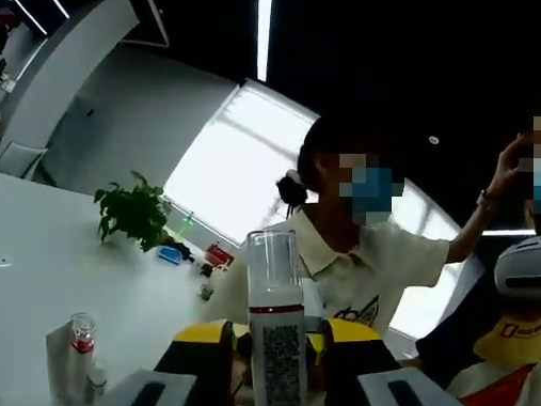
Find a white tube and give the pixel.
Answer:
[83,368]

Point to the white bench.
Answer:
(3, 284)

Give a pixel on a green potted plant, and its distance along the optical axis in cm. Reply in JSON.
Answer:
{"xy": [133, 214], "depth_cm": 80.5}

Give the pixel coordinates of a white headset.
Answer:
(539, 268)

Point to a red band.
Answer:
(82, 340)

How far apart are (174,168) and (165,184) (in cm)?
20.7

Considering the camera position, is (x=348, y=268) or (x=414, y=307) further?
(x=414, y=307)

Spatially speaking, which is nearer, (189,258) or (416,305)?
(189,258)

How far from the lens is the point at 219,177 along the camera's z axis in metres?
2.51

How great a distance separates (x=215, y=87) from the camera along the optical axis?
8.484ft

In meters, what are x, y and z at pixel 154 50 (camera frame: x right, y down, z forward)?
(-1.813, -2.419, 2.586)

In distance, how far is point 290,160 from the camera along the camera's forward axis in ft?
8.48

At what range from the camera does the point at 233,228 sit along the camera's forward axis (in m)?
2.46

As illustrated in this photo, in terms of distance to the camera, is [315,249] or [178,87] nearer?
[315,249]

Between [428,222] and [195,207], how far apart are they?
3.07 m

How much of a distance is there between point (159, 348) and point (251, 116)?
8.530ft

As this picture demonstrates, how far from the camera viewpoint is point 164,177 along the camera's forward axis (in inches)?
94.16

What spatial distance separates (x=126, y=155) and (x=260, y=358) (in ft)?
9.77

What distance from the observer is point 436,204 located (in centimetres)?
265.9

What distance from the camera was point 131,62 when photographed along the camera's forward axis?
2.52 metres

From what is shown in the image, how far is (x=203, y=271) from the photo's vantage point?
1326 mm

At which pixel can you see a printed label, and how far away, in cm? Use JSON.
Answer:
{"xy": [279, 343], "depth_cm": 9.0}

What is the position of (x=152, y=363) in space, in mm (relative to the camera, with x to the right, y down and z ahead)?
(-287, 374, 379)
